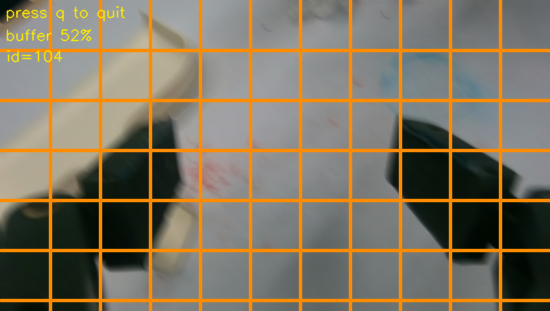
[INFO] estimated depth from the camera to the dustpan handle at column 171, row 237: 15.6 centimetres.
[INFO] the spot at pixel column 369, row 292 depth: 12.4 centimetres.
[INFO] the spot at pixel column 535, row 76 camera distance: 15.1 centimetres.
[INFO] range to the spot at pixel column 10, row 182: 20.7 centimetres.
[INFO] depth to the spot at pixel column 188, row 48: 19.6 centimetres.
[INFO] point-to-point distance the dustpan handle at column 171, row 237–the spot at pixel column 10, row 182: 14.3 centimetres.
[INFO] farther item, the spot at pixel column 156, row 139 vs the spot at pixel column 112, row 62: The spot at pixel column 112, row 62.
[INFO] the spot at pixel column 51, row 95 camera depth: 24.7 centimetres.
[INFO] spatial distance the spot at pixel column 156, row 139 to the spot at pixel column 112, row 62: 18.9 centimetres.
